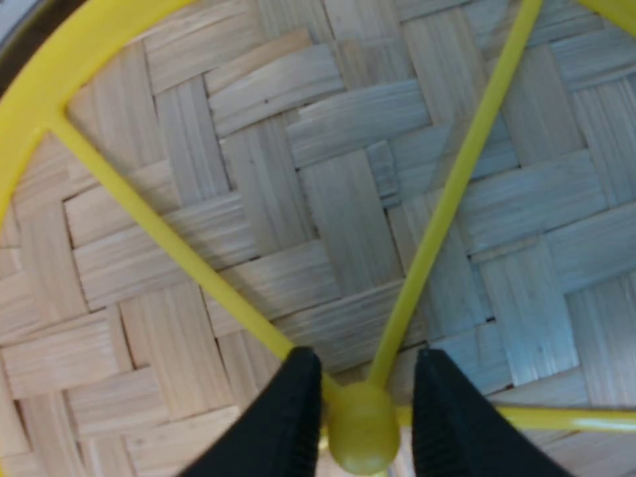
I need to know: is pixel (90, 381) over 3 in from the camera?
yes
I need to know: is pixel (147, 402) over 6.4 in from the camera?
no
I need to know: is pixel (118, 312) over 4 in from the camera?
yes
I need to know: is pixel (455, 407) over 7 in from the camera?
no
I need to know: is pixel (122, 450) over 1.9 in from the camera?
yes
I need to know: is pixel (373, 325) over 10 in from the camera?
no
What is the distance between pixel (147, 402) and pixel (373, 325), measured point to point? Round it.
Somewhere around 2 in.
